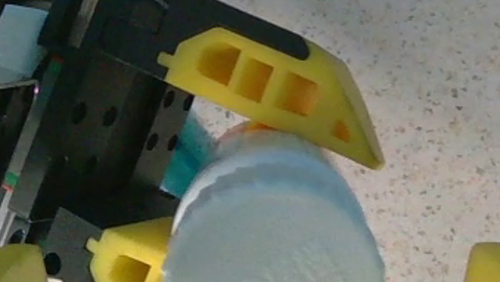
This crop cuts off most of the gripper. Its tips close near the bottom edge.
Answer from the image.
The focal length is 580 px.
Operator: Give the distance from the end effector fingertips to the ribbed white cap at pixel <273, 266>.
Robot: approx. 1.2 centimetres
